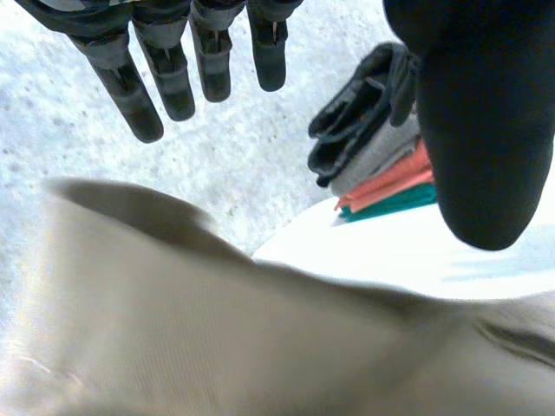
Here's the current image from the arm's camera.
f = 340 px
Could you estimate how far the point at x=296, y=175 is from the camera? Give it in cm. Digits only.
90.5
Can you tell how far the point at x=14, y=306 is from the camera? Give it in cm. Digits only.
49.7
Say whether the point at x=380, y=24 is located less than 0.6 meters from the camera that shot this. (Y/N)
N
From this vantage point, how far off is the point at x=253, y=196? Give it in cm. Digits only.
80.6
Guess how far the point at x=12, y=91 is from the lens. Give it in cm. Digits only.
55.0
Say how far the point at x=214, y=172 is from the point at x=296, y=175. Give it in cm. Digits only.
24.2
